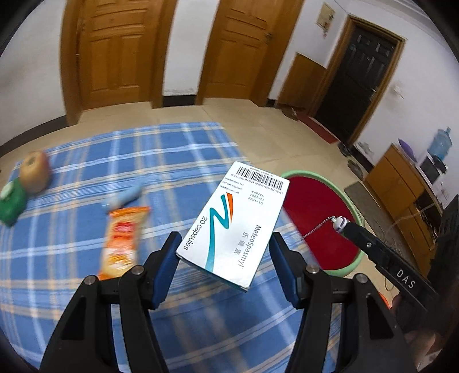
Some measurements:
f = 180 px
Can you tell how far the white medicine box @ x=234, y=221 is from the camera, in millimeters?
approximately 111 millimeters
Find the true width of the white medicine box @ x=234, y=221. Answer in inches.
approximately 1.9 inches
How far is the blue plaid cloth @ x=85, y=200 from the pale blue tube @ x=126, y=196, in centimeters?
approximately 7.1 centimeters
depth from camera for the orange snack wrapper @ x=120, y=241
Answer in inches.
approximately 6.2 inches
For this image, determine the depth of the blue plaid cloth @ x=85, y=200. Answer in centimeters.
approximately 19.2 centimeters
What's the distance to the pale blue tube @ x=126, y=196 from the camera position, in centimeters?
approximately 20.3 centimeters
